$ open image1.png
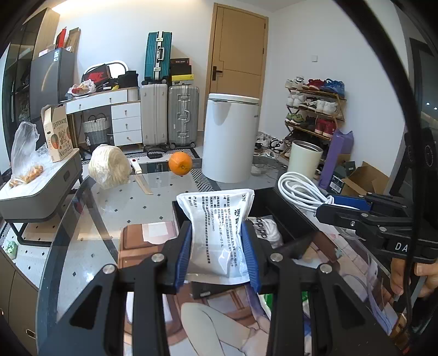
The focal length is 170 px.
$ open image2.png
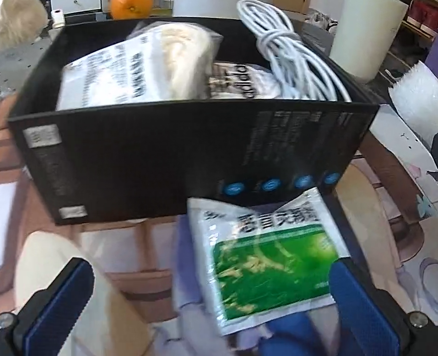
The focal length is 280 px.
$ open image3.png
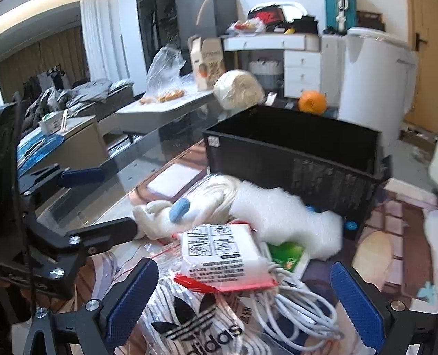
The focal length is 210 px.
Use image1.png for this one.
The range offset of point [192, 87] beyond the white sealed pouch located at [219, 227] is 151.1 cm.
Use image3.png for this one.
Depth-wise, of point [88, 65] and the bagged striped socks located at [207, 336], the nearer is the bagged striped socks located at [207, 336].
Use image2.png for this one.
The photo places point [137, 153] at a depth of 11.5 cm.
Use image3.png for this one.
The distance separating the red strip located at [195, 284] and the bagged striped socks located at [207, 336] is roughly 3.3 cm.
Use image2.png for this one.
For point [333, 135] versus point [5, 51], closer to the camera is point [333, 135].
